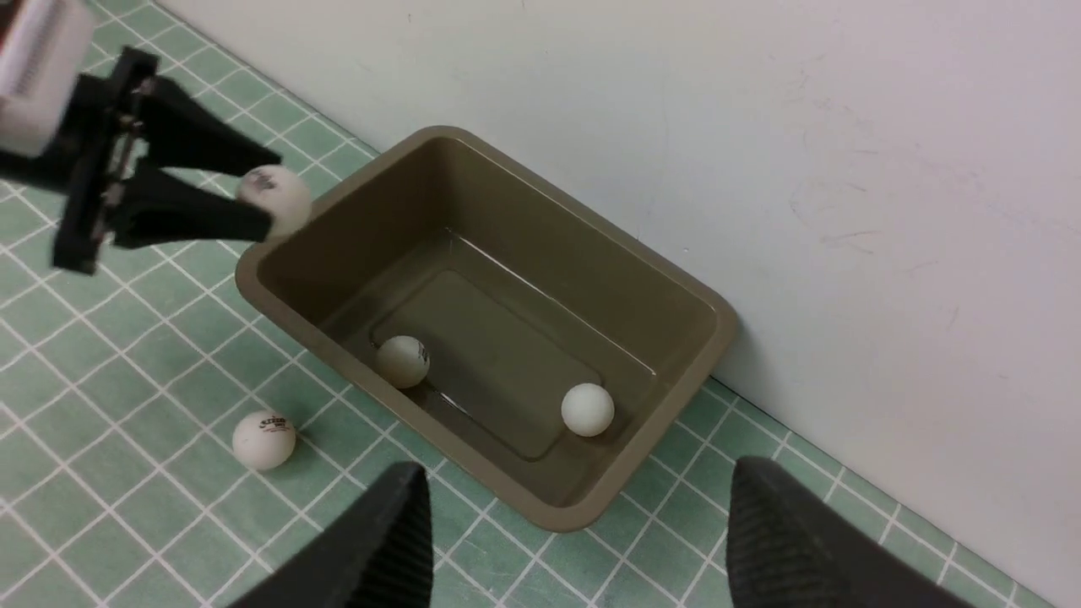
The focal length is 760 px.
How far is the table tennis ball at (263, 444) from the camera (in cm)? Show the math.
Actual span: about 3.9 cm
Endpoints: (263, 411), (263, 469)
Span in the image = 469 - 411 = 58 px
Depth = focal length * actual span / span in the image = 760 * 3.9 / 58 = 51.1 cm
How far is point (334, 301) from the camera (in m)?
0.62
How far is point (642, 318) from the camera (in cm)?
60.9
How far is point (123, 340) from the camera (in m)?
0.58
